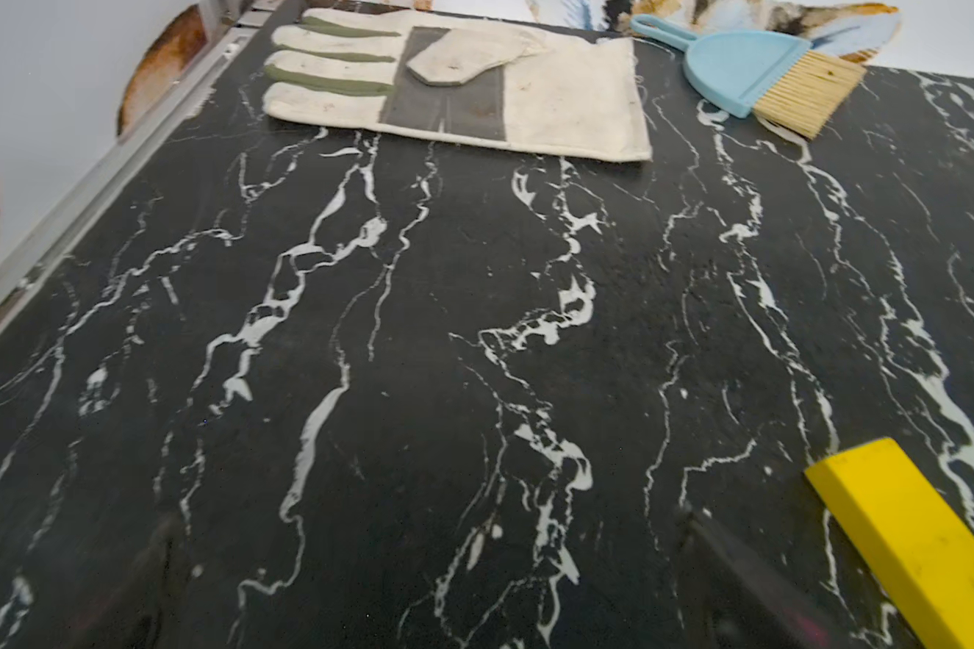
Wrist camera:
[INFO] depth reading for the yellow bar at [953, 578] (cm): 15
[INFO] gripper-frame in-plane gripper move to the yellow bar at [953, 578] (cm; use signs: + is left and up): -16, -6
